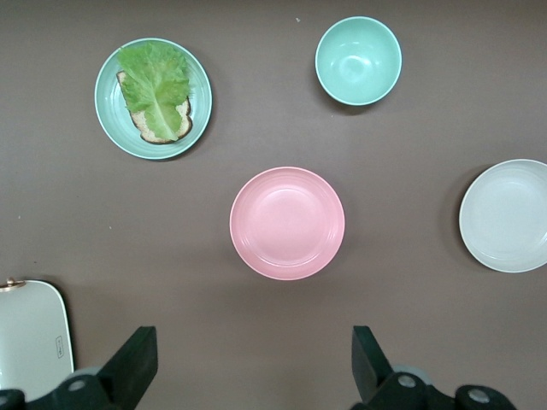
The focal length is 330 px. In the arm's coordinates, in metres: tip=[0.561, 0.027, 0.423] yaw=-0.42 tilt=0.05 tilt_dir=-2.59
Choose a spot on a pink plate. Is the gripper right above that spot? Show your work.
Pink plate: at (287, 213)
Spot straight below the gripper: (277, 211)
Offset right in the picture: about 0.017 m
Offset up in the picture: about -0.003 m
Picture right, in the arm's axes = (cos(yaw), sin(yaw)) = (cos(-0.42), sin(-0.42)) = (0.913, -0.408)
Picture up, in the arm's axes = (-sin(yaw), cos(yaw)) = (0.408, 0.913)
Move = offset right * picture right + offset up * picture up = 0.017 * (0.913, -0.408) + (-0.003) * (0.408, 0.913) = (0.014, -0.010) m
Target = tip + move = (0.561, 0.027) + (0.014, -0.010) = (0.575, 0.017) m
Distance to move = sqrt(0.014^2 + (-0.010)^2) = 0.017 m
Lined up (within 0.02 m)? 0.017 < 0.02, so yes
